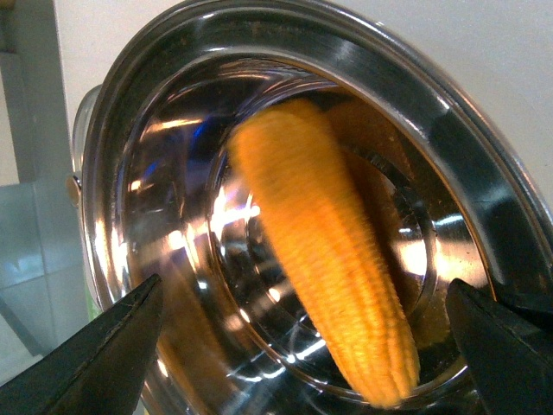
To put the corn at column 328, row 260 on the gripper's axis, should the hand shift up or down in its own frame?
Down
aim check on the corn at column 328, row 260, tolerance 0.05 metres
Yes
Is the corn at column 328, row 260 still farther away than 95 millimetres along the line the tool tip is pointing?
No
